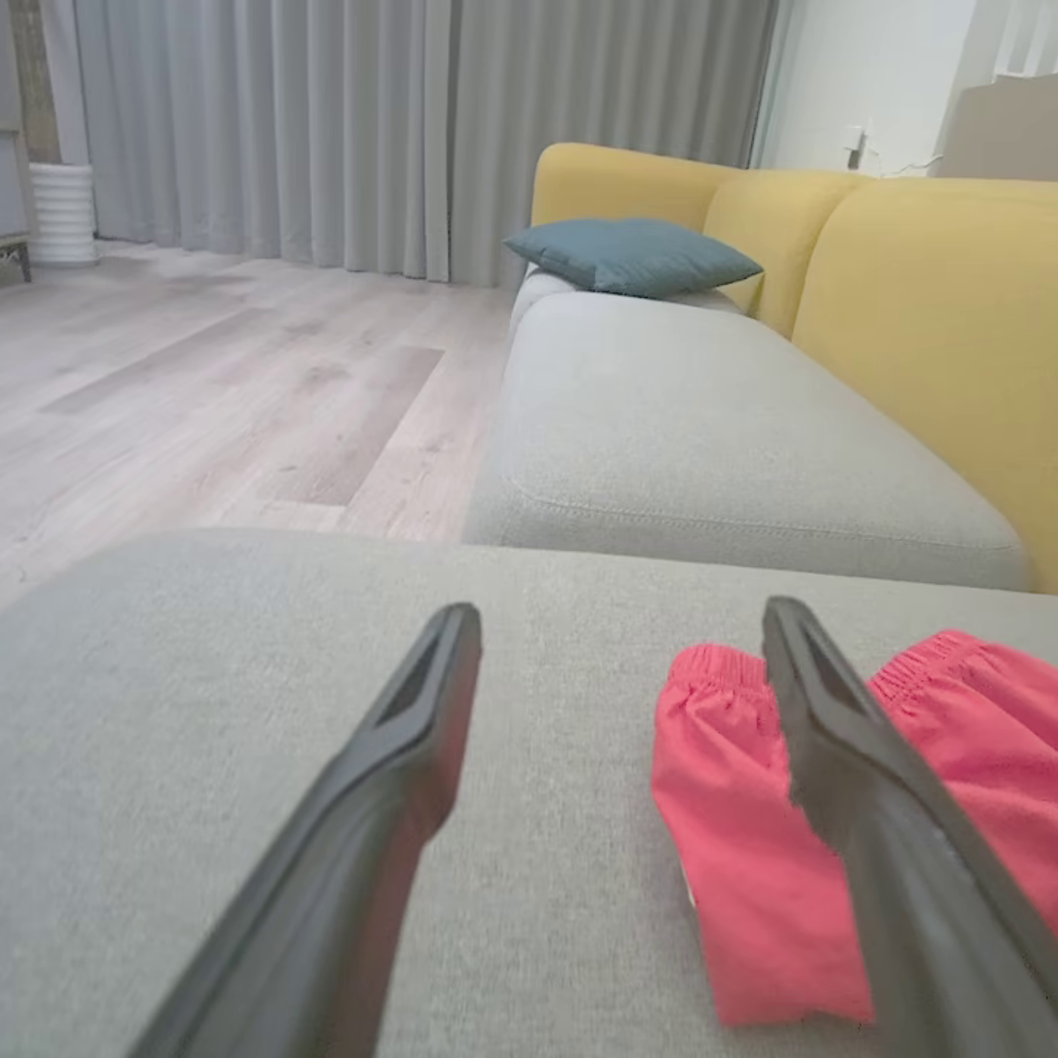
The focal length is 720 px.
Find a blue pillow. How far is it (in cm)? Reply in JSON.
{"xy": [647, 259], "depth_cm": 163.5}
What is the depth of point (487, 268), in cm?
357.0
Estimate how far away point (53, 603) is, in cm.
37.5
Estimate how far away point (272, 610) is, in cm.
37.6
